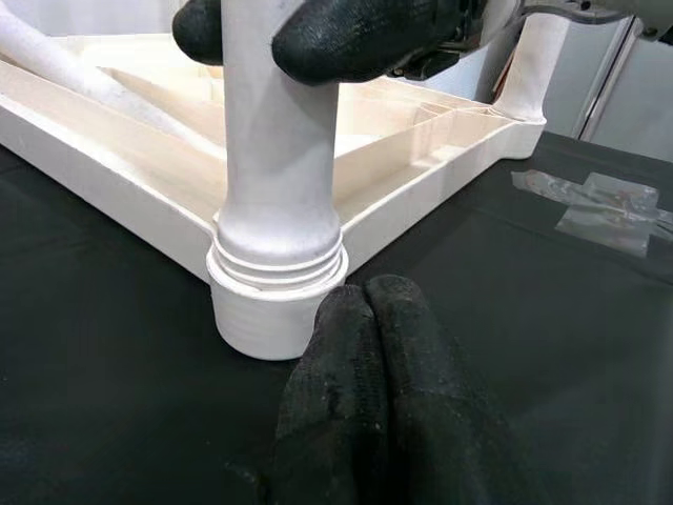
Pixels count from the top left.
1. So how far away from us is the point at (578,288) in this picture, in cm? Round it. Return JSON.
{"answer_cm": 25}
2. What's the 3D distance the point at (180,299) to the round threaded corner socket at (274,305), in cm? Round it. Return JSON.
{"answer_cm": 6}
3. Distance of the round threaded corner socket at (274,305) from the lens, in cm? Round it. Return JSON.
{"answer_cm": 14}
4. Measure how far the point at (255,40) and the point at (15,375) are from each other. Answer in cm. Round it. Return JSON.
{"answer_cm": 14}
5. What distance is the point at (630,374) from the camera at, in cm? Round it. Return JSON.
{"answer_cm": 19}
6. For this image, determine the depth of the point at (509,83). Answer in cm. Round it. Return JSON.
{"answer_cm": 44}
7. Looking at this photo, what's the depth of the point at (255,40), in cm? Round it. Return JSON.
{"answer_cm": 10}
8. 20 cm: is the point at (15,375) farther than that from the camera? Return JSON.
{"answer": false}
